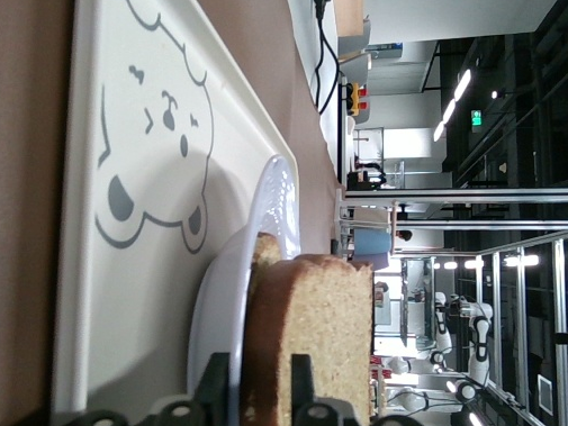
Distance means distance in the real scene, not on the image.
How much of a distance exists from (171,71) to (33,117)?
92mm

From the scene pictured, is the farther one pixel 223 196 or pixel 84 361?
pixel 223 196

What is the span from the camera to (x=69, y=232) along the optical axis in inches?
4.96

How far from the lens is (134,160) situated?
167 millimetres

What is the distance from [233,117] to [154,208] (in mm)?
127

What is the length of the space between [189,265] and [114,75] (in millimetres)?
99

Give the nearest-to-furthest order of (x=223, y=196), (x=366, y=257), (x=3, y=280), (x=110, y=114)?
(x=3, y=280) → (x=110, y=114) → (x=223, y=196) → (x=366, y=257)

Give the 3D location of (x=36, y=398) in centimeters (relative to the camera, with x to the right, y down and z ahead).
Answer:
(-6.8, 5.1, 11.7)

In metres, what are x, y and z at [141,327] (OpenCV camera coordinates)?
(-0.056, 0.045, 0.169)

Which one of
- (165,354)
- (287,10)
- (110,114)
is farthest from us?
(287,10)

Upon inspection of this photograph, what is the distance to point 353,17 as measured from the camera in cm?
152.1

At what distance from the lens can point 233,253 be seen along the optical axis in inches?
7.54

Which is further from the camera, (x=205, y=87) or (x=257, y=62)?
(x=257, y=62)

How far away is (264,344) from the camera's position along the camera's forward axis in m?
0.165

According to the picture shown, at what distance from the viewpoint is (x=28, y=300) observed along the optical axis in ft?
0.377

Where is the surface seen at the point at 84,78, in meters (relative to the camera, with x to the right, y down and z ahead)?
(-0.061, -0.041, 0.135)

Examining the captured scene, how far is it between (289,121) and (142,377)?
15.36 inches

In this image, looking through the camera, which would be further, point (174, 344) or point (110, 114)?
point (174, 344)

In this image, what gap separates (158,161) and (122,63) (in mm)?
43

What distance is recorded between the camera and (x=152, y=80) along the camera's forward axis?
0.598ft

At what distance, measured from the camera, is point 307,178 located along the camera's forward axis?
0.676 m

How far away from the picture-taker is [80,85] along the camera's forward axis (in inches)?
5.25

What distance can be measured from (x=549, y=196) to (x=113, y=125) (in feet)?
4.801
